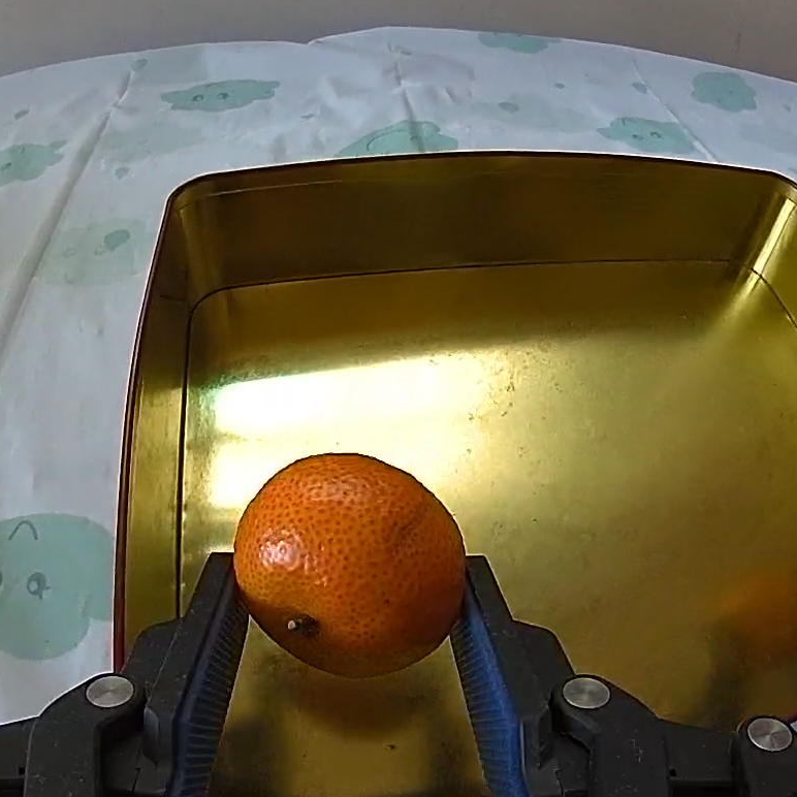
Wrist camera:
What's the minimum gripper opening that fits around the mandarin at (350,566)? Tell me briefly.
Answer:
Looks like 4.0 centimetres.
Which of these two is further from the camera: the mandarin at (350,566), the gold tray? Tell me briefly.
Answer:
I think the gold tray.
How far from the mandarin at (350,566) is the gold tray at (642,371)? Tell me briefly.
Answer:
My estimate is 14.9 centimetres.
